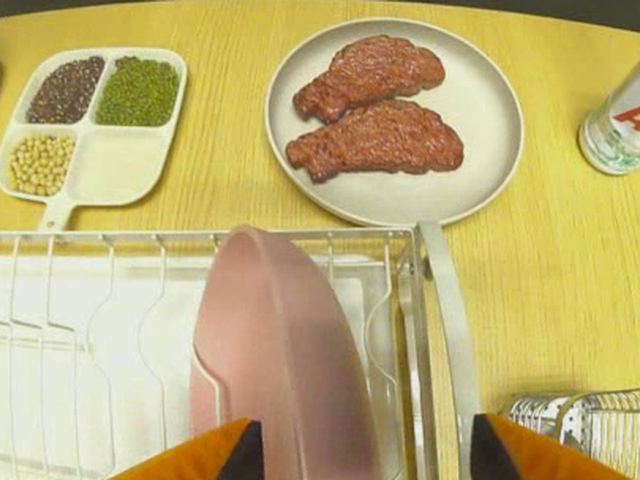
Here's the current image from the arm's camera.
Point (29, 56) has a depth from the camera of 44.8 centimeters.
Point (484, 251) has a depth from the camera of 37.6 centimeters.
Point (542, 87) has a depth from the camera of 43.9 centimeters.
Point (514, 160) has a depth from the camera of 36.7 centimeters.
